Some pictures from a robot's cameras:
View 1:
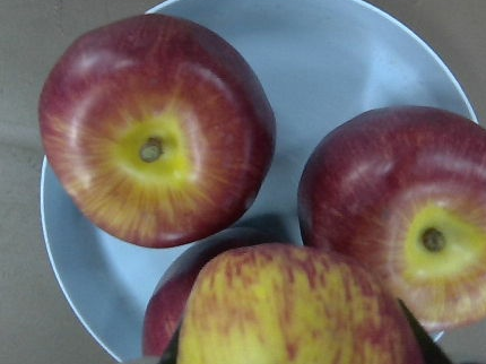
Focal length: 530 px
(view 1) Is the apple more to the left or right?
left
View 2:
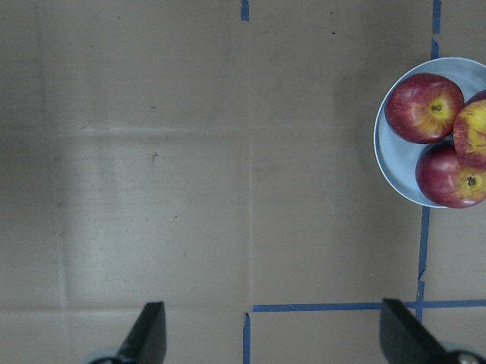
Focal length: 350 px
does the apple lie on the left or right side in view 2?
right
